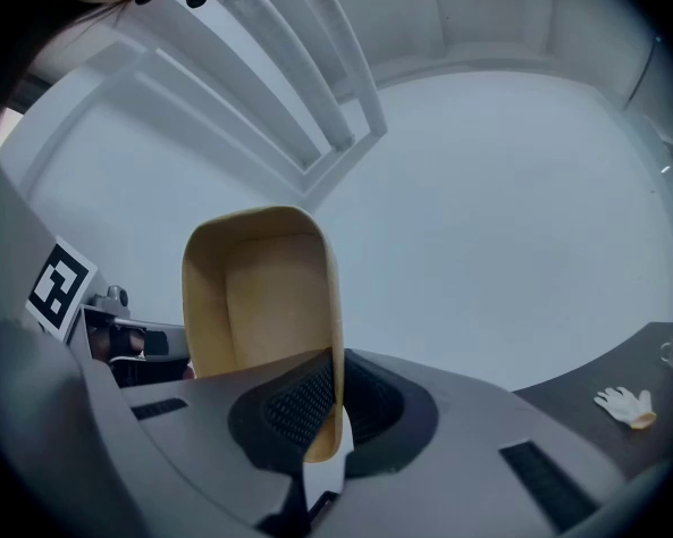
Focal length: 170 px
<question>Which of these is closer to the viewer: the spot at pixel [310, 346] or the spot at pixel [350, 337]?
1) the spot at pixel [310, 346]
2) the spot at pixel [350, 337]</question>
<answer>1</answer>
<question>Which of these is closer to the viewer: the spot at pixel [427, 283] or the container at pixel [259, 301]?
1) the container at pixel [259, 301]
2) the spot at pixel [427, 283]</question>
<answer>1</answer>
<question>Which of these is closer to the viewer: the spot at pixel [465, 339] or the spot at pixel [194, 292]?
1) the spot at pixel [194, 292]
2) the spot at pixel [465, 339]</question>
<answer>1</answer>
<question>Which of these is closer to the viewer: the spot at pixel [359, 310] or the spot at pixel [415, 353]?
1) the spot at pixel [415, 353]
2) the spot at pixel [359, 310]</question>
<answer>1</answer>
<question>How far is the spot at pixel [427, 283] away from the container at pixel [259, 301]?
1) 664 mm
2) 994 mm</question>
<answer>1</answer>
